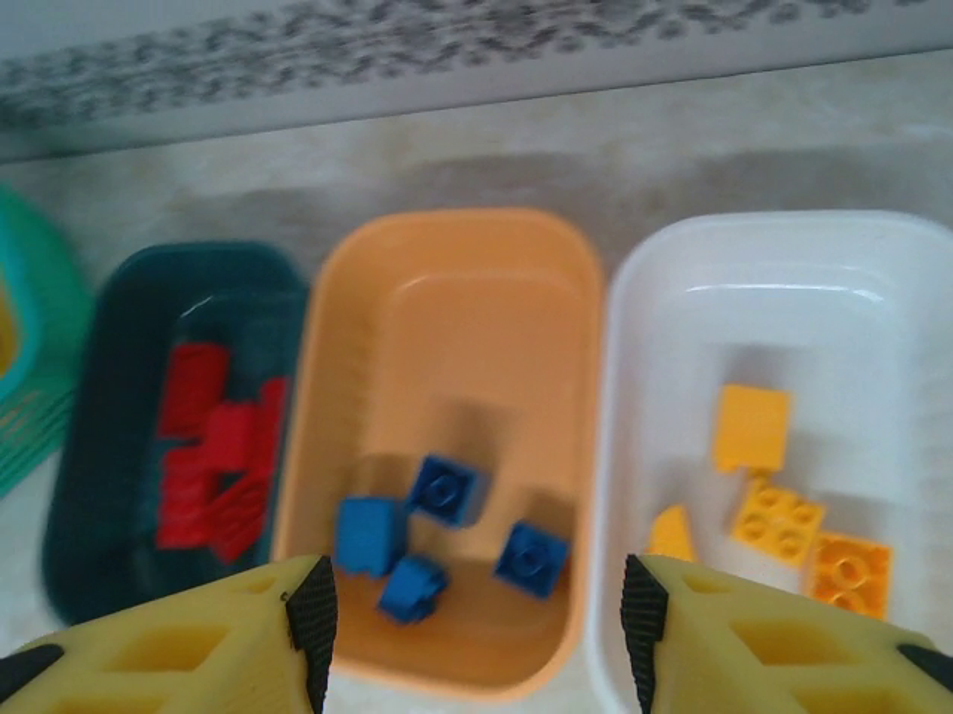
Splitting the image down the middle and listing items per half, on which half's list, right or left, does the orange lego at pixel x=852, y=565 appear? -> right
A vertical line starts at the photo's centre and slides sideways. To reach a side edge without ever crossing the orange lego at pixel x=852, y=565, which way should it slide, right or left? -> left
